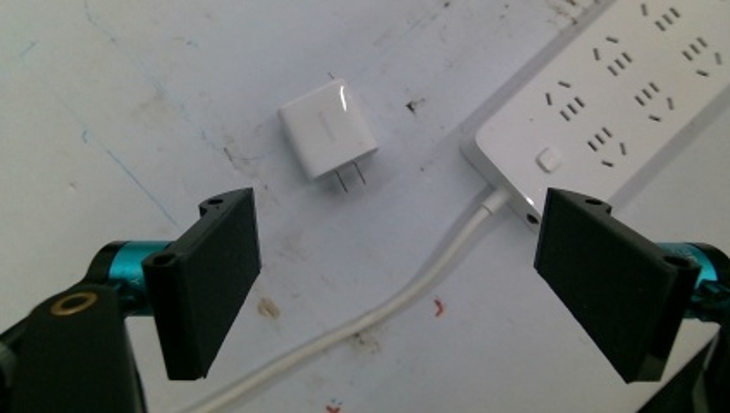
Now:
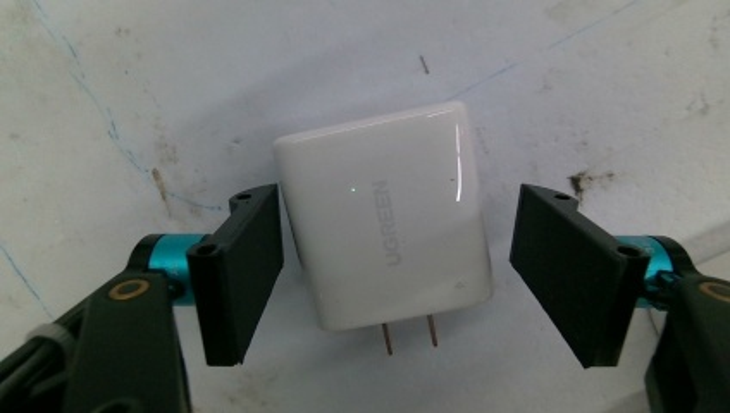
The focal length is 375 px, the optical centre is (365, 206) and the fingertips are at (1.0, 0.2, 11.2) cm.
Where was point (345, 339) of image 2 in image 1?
[322, 187]
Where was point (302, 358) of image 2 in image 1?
[309, 217]
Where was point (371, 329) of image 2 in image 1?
[331, 177]
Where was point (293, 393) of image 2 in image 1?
[309, 238]
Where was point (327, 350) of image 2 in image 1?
[318, 202]
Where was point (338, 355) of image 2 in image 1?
[324, 206]
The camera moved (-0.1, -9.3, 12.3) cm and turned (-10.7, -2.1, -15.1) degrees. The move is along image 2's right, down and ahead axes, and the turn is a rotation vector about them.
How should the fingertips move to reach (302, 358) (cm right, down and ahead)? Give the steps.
Match in image 1: (309, 217)
Lens distortion: small
With the camera's turn undone = (309, 217) rotated by (10.7, 2.1, 15.1) degrees = (330, 134)
Disparity in y = 134 − 358 = -224 px
Pixels from centre = 134 − 206 = -72 px
Depth = (focal length × move down − pixels from centre × move ahead) / disparity = (375 × (-9.3) − (-72) × 12.3) / (-224) = (-3487.5 − (-885.6)) / (-224) = -2601.9 / (-224) = 11.6 cm
Right of the camera = (x − centre x) × depth / focal length = (302 − 365) × 11.6 / 375 = -1.9 cm
Down from the camera = (y − centre y) × depth / focal length = (358 − 206) × 11.6 / 375 = 4.7 cm
Offset = (right, down, depth) − fingertips = (-1.9, 4.7, 11.6) − (1.0, 0.2, 11.2) = (-2.9, 4.5, 0.4) cm
Between the fingers? no
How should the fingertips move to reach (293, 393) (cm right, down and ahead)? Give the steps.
Match in image 1: (309, 238)
Lens distortion: small
With the camera's turn undone = (309, 238) rotated by (10.7, 2.1, 15.1) degrees = (325, 155)
Disparity in y = 155 − 393 = -238 px
Pixels from centre = 155 − 206 = -51 px
Depth = (focal length × move down − pixels from centre × move ahead) / disparity = (375 × (-9.3) − (-51) × 12.3) / (-238) = (-3487.5 − (-627.3)) / (-238) = -2860.2 / (-238) = 12.0 cm
Right of the camera = (x − centre x) × depth / focal length = (293 − 365) × 12.0 / 375 = -2.3 cm
Down from the camera = (y − centre y) × depth / focal length = (393 − 206) × 12.0 / 375 = 6.0 cm
Offset = (right, down, depth) − fingertips = (-2.3, 6.0, 12.0) − (1.0, 0.2, 11.2) = (-3.3, 5.8, 0.8) cm
Between the fingers? no
